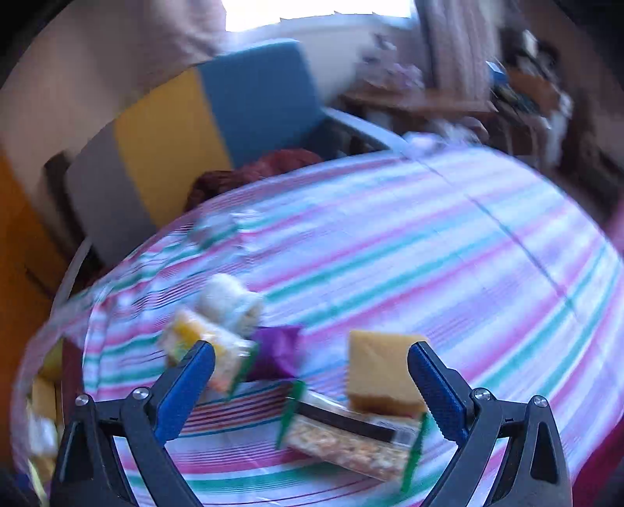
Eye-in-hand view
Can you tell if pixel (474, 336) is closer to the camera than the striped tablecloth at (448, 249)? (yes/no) yes
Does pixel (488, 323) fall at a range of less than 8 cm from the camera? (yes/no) no
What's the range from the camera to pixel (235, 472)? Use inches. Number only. 5.7
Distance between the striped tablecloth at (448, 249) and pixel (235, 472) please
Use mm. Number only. 314
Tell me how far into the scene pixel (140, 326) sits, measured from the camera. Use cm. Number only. 26.6
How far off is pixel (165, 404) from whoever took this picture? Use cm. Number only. 6.2
